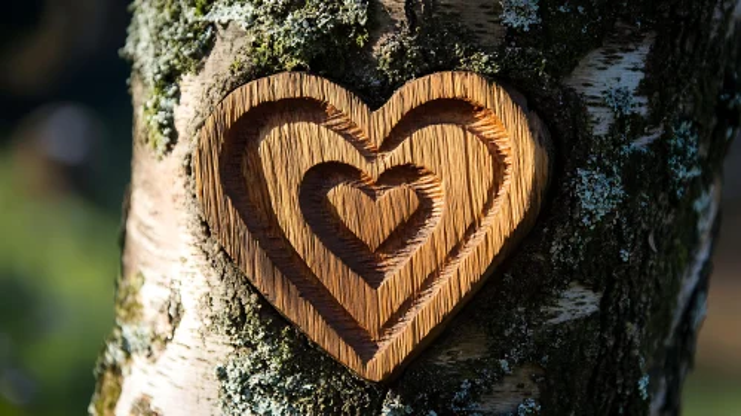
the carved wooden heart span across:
15.5 cm
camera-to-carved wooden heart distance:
55.9 cm
